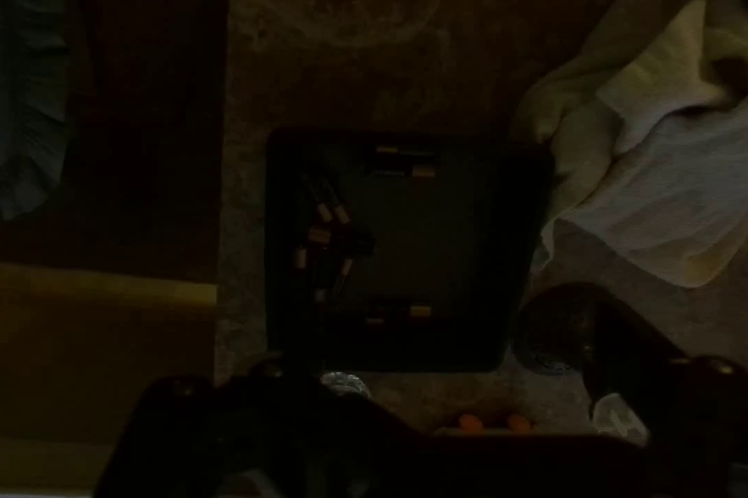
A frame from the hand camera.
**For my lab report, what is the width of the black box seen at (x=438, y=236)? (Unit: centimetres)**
It measures about 17.2 centimetres.

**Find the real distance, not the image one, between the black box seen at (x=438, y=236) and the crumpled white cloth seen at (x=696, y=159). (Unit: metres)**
Around 0.163 metres.

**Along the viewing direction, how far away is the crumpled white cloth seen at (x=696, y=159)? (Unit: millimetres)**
The camera is 295 millimetres from the crumpled white cloth seen at (x=696, y=159).

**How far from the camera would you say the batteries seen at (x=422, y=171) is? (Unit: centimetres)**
It's 33.6 centimetres away.

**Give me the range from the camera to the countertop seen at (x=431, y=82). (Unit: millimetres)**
Roughly 326 millimetres.

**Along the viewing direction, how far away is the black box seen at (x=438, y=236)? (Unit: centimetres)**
Roughly 37.0 centimetres.

